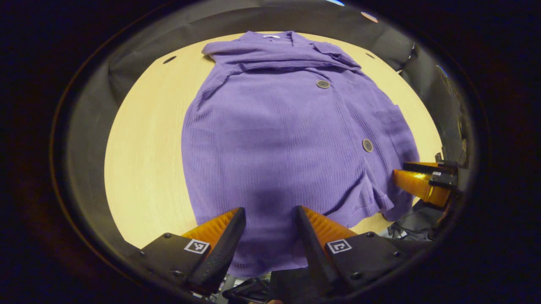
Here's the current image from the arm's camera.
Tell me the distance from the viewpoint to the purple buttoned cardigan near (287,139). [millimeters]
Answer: 154 millimeters.
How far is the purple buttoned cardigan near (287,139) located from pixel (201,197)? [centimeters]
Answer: 12.5 centimeters.
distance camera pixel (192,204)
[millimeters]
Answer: 128 millimeters.
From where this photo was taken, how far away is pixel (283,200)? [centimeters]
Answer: 13.4 centimeters.
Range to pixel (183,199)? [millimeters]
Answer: 130 millimeters.
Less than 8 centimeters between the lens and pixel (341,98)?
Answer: No.
